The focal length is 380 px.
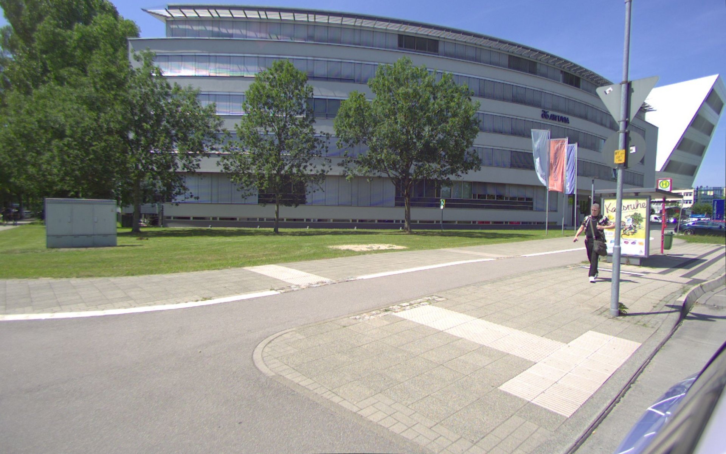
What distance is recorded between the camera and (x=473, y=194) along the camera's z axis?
37848 millimetres

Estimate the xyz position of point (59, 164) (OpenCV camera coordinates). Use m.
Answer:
(-16.45, -3.09, 20.71)

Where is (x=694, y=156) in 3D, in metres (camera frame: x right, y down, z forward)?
(63.16, -11.91, 70.43)

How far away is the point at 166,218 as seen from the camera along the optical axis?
33.7 meters

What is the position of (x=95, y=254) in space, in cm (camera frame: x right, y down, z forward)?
(-765, 90, 1094)

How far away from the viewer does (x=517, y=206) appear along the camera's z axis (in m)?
40.1

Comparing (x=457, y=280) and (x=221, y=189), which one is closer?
(x=457, y=280)

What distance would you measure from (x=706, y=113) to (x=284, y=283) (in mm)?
87210

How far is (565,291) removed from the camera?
732 centimetres

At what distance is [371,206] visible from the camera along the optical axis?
3484cm

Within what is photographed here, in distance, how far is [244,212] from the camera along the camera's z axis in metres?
33.5

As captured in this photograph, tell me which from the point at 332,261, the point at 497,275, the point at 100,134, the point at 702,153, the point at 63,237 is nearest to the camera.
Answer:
the point at 497,275

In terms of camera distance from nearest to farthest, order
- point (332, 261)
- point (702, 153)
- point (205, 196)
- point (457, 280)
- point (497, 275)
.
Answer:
1. point (457, 280)
2. point (497, 275)
3. point (332, 261)
4. point (205, 196)
5. point (702, 153)

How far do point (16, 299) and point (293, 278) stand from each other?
4492 mm

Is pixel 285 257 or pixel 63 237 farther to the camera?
pixel 63 237

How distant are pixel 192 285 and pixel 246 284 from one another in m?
0.96

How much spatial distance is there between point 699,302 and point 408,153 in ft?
53.9

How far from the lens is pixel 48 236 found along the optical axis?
499 inches

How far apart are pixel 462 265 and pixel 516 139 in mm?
32746

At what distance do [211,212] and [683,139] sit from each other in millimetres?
77003

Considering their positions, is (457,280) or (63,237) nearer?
(457,280)

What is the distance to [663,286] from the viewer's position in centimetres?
787

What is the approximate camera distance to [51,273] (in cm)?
794
